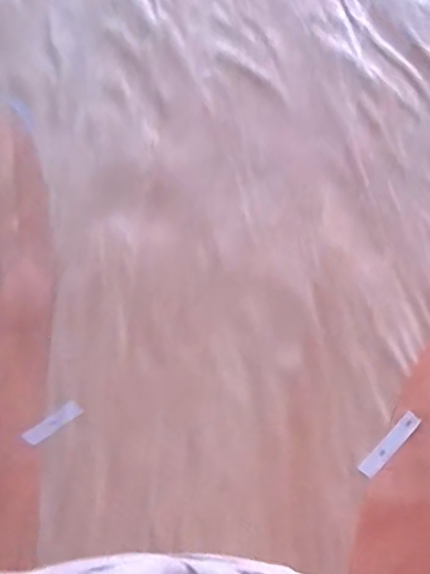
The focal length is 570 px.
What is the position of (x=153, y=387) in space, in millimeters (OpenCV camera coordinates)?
(-48, 81, 451)

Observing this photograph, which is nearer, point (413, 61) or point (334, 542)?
point (334, 542)

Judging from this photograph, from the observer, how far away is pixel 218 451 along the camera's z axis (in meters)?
0.423

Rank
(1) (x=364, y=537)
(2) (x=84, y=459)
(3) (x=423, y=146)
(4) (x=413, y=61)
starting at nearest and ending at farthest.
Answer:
(1) (x=364, y=537) < (2) (x=84, y=459) < (3) (x=423, y=146) < (4) (x=413, y=61)

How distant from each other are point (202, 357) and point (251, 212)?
0.161 meters

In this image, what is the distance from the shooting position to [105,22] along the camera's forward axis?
2.302 feet

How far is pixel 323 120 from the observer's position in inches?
23.96

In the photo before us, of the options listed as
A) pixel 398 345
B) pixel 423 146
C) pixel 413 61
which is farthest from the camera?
pixel 413 61

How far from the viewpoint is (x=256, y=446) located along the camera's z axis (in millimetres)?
427

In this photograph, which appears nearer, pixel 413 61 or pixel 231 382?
pixel 231 382

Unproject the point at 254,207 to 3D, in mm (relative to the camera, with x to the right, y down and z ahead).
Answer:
(39, -75, 551)

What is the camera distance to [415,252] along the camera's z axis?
523 millimetres

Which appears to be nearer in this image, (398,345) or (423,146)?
(398,345)

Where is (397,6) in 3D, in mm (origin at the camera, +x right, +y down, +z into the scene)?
(228, -347, 720)

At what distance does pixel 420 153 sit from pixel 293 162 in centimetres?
13.5

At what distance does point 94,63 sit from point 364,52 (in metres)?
0.307

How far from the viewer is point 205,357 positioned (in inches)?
18.26

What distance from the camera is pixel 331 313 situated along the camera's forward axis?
48.3 cm

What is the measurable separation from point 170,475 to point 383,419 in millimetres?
171

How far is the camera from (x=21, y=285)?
50.9 cm

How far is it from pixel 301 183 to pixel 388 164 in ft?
0.308

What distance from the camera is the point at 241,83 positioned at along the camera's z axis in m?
0.641

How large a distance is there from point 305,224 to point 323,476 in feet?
0.773
